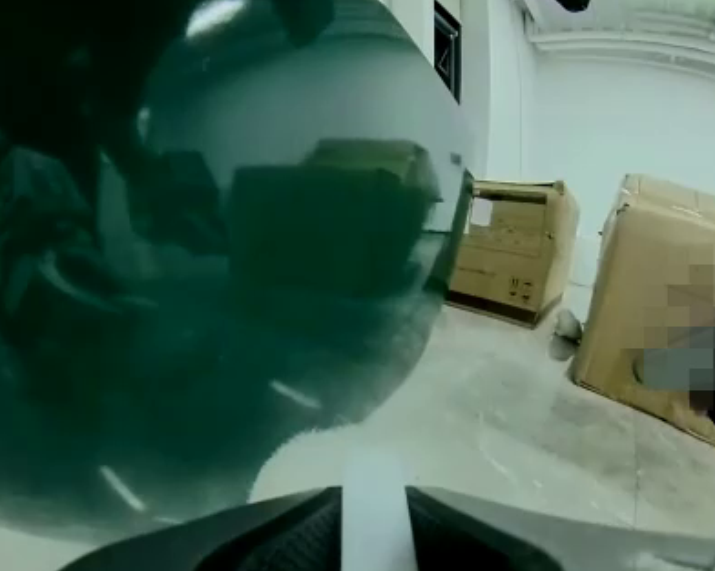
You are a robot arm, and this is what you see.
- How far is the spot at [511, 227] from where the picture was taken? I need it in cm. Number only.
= 93.2
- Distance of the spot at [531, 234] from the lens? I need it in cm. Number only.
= 88.3
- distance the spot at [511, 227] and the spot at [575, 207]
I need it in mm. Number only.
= 415
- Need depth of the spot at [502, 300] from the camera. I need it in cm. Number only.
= 99.9
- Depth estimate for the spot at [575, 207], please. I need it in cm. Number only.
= 101.9
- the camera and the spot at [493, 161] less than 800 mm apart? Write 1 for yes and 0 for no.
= 0
